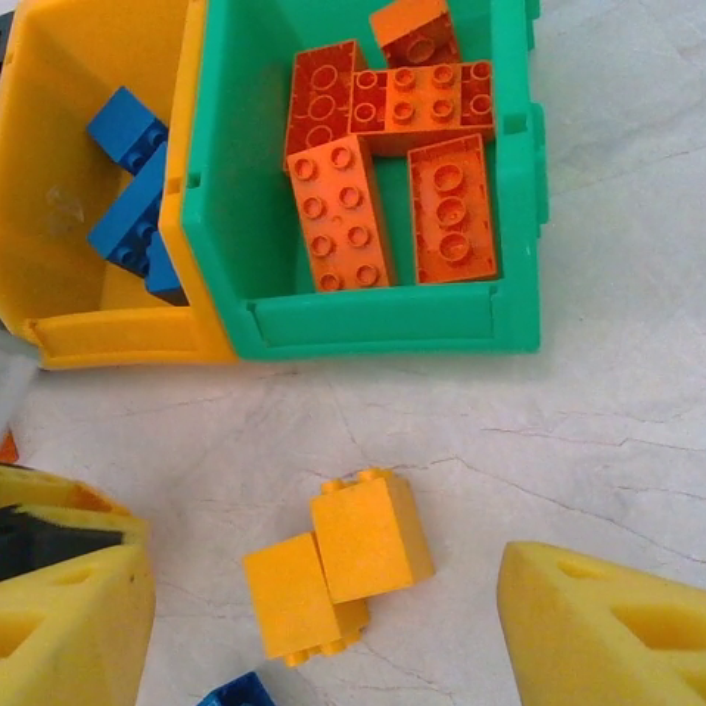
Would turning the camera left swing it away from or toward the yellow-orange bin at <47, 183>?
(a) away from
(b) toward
b
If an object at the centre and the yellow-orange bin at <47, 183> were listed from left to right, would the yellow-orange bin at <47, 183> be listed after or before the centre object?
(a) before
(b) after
a
